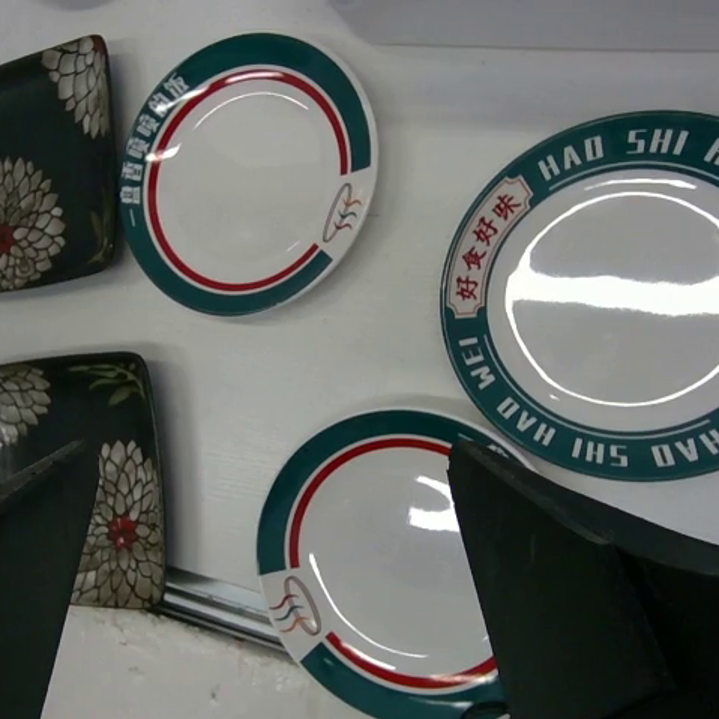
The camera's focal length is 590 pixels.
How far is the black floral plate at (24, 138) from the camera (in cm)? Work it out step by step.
True size ≈ 19.2 cm
Opposite edges: (23, 58), (29, 287)
Size in pixels = √((29 - 23)² + (287 - 58)²) = 229 px
Depth = focal length × true size / size in pixels = 590 × 19.2 / 229 = 49.5 cm
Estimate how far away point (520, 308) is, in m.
0.356
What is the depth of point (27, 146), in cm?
49.6
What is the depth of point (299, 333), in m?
0.412
